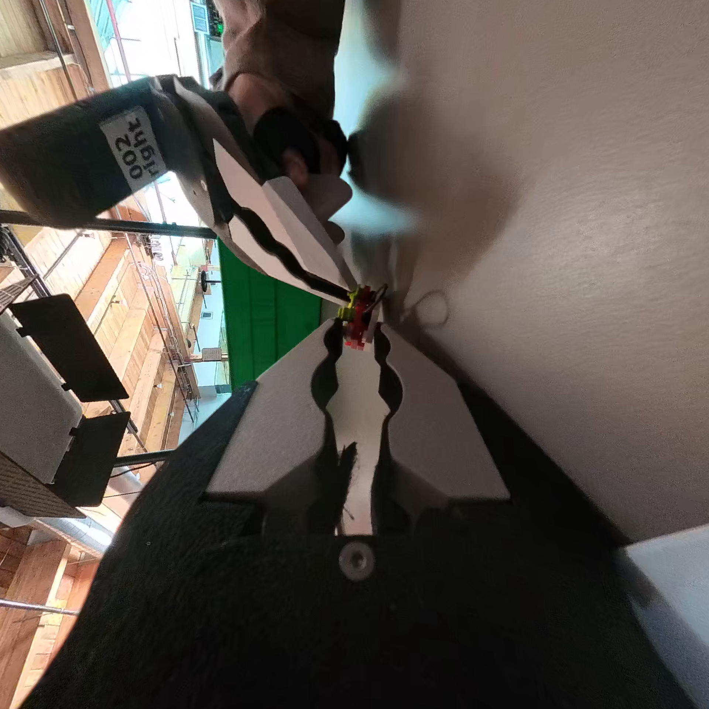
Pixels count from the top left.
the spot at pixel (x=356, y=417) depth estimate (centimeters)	22
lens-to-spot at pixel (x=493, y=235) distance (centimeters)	9
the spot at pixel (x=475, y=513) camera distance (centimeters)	6
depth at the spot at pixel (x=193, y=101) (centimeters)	15
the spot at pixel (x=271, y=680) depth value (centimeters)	4
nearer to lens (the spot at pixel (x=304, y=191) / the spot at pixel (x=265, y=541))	spot at pixel (x=265, y=541)
